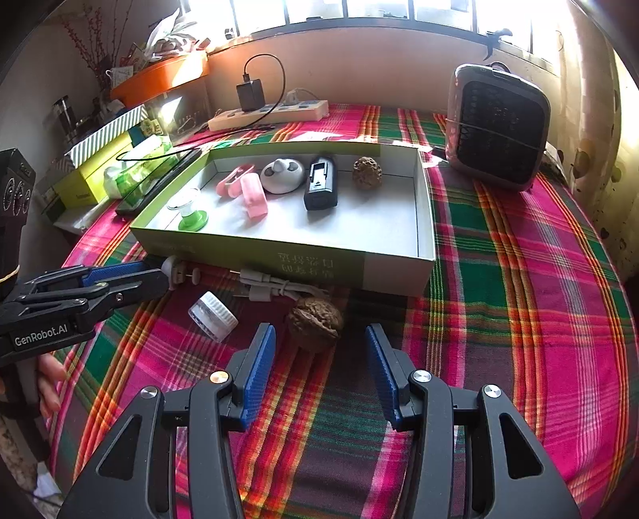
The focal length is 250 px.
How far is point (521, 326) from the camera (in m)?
0.118
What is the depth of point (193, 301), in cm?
16.1
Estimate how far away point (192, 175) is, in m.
0.239
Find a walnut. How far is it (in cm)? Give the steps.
Position in the image: (316, 322)
Opposite edges: (306, 350), (323, 298)
Span in the image = sqrt((323 - 306)^2 + (350 - 298)^2) = 55 px
Physical span: about 2.8 cm
Depth = focal length * physical span / span in the image = 250 * 2.8 / 55 = 12.7 cm
